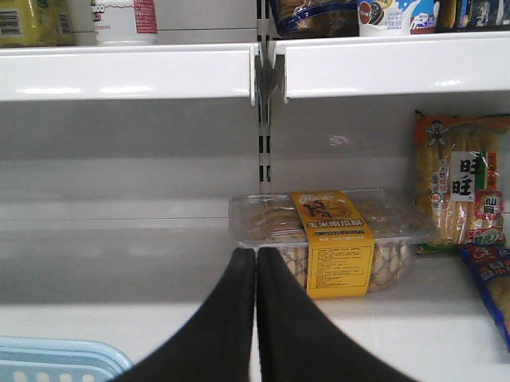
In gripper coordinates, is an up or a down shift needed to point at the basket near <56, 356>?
down
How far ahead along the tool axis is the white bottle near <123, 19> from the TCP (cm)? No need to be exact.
24 centimeters
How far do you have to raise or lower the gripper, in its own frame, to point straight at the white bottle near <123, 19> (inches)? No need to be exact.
up by 3 inches
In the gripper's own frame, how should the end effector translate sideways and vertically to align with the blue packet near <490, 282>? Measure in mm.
right by 275 millimeters, down by 201 millimeters
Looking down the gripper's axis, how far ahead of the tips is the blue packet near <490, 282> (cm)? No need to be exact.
28 centimeters
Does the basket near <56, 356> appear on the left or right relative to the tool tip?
left
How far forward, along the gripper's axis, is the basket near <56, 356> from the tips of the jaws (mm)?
117 millimeters
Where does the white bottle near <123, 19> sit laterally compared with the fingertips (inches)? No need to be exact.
left by 4 inches
